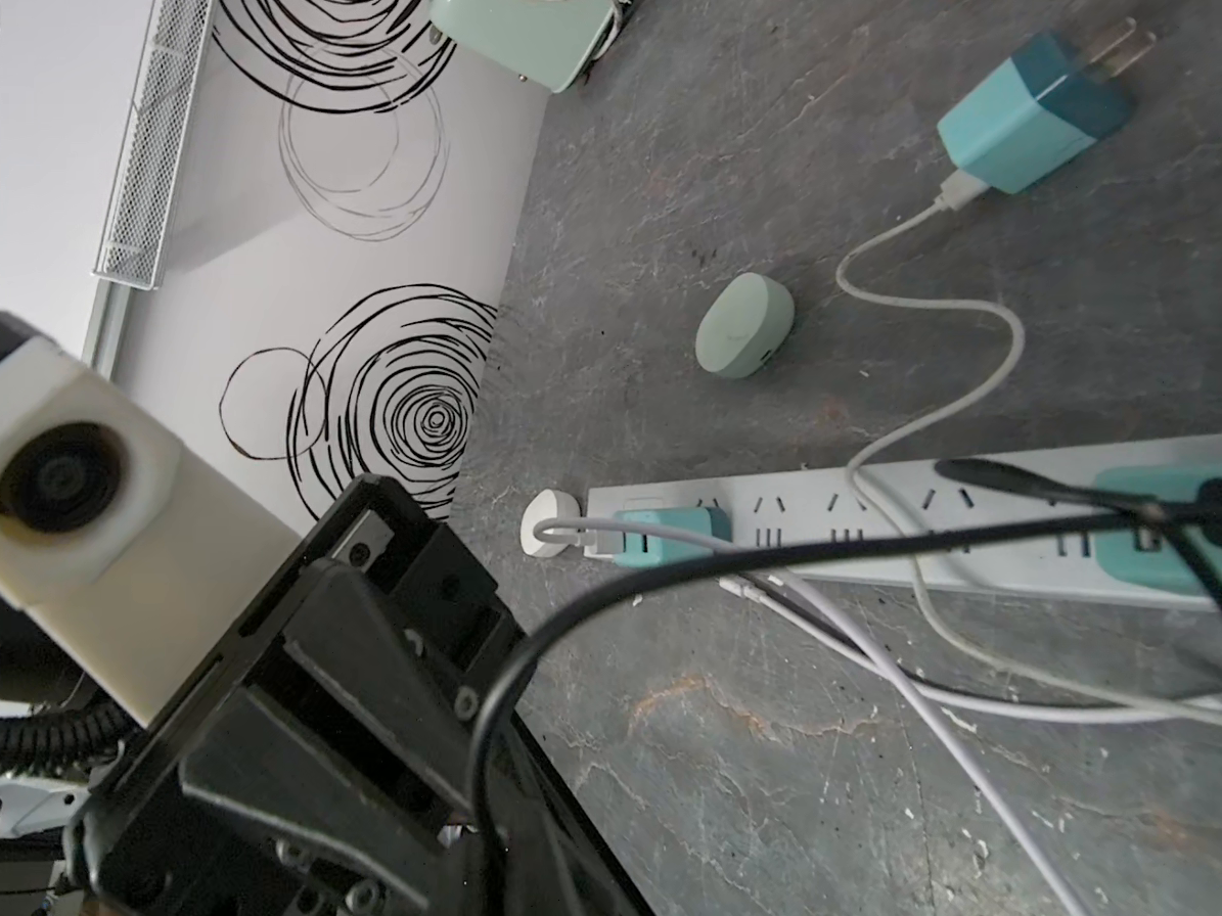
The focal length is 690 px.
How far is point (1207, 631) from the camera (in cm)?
21.1
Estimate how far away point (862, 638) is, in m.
0.28
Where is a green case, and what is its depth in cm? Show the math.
Pixel: (747, 325)
Endpoints: (710, 305), (778, 350)
Span in the image = sqrt((778 - 710)^2 + (350 - 305)^2) = 82 px
Actual span: about 5.1 cm
Distance = focal length * actual span / span in the image = 690 * 5.1 / 82 = 42.9 cm
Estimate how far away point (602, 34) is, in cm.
74.7
